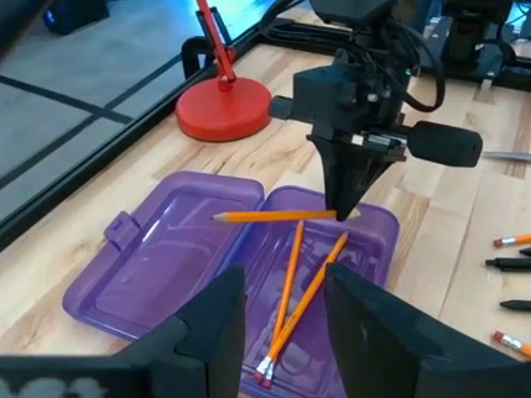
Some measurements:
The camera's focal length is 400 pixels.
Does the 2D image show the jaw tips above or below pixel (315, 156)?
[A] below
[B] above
[A]
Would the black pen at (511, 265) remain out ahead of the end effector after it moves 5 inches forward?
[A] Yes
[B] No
[A]
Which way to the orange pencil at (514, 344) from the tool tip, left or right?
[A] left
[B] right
[B]
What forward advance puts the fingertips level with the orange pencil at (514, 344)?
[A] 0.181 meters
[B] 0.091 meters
[A]
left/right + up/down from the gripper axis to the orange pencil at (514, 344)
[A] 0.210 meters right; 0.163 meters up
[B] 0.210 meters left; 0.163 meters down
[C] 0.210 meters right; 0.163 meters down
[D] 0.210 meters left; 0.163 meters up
[C]
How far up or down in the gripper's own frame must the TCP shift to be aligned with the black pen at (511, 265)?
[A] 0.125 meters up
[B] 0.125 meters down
[B]
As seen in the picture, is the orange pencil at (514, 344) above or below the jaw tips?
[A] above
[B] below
[B]
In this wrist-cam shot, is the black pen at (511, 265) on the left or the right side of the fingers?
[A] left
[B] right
[B]
